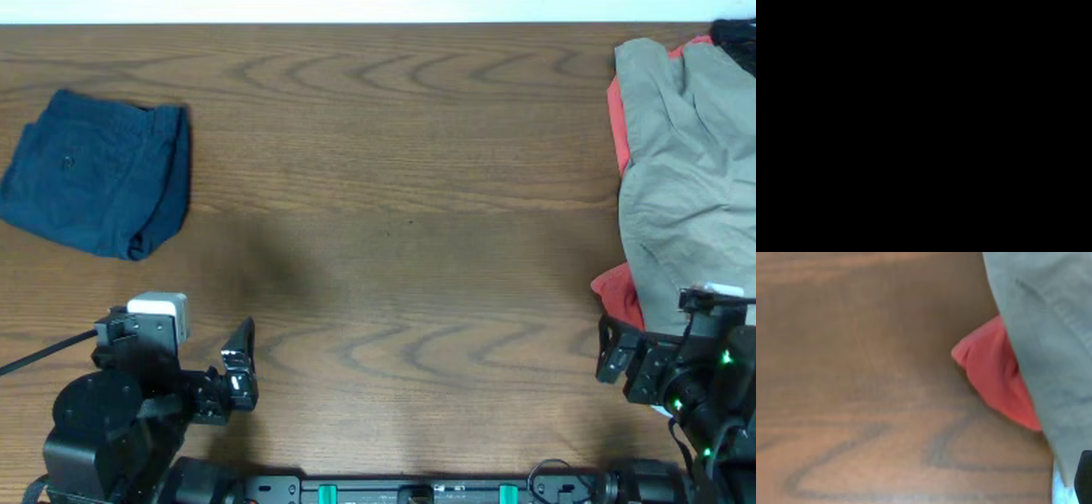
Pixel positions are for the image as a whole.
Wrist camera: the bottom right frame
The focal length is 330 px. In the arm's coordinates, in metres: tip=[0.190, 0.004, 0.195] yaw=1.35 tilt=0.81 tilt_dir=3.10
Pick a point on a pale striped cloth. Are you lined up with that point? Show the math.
Pale striped cloth: pixel (1067, 503)
Where the gripper would land if lowered straight down: (955, 483)
Error right in the picture ≈ 0.087 m
Error up in the picture ≈ -0.014 m
Picture right, in the arm's axes = (cos(yaw), sin(yaw)) = (cos(1.35), sin(1.35)) = (0.219, 0.976)
Picture up, in the arm's axes = (-sin(yaw), cos(yaw)) = (-0.976, 0.219)
Move = error right * picture right + error up * picture up = 0.087 * (0.219, 0.976) + (-0.014) * (-0.976, 0.219) = (0.033, 0.082) m
Target = tip + move = (0.190, 0.004) + (0.033, 0.082) = (0.223, 0.086) m
Distance to move = sqrt(0.033^2 + 0.082^2) = 0.088 m
Lined up (within 0.02 m)? 0.088 >= 0.02, so no
